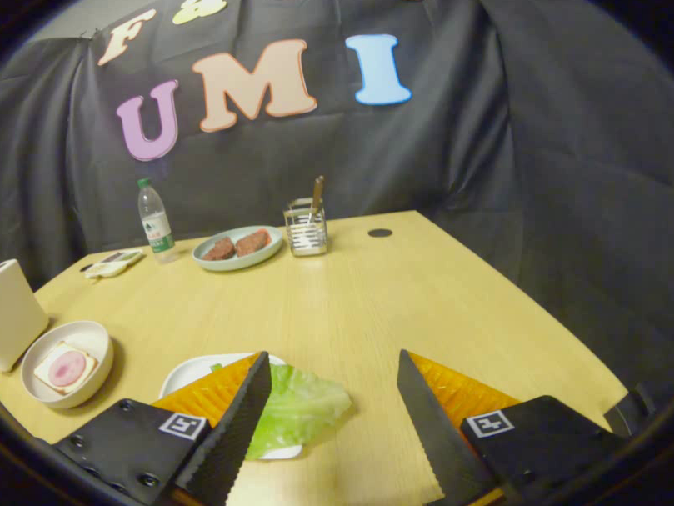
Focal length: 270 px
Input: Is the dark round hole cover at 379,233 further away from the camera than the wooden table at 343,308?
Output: yes
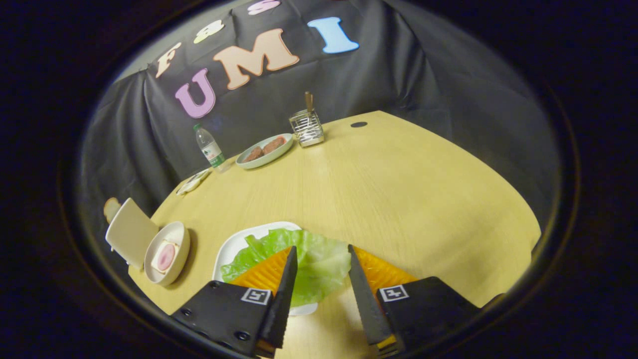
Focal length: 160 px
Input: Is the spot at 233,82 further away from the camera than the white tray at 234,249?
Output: yes
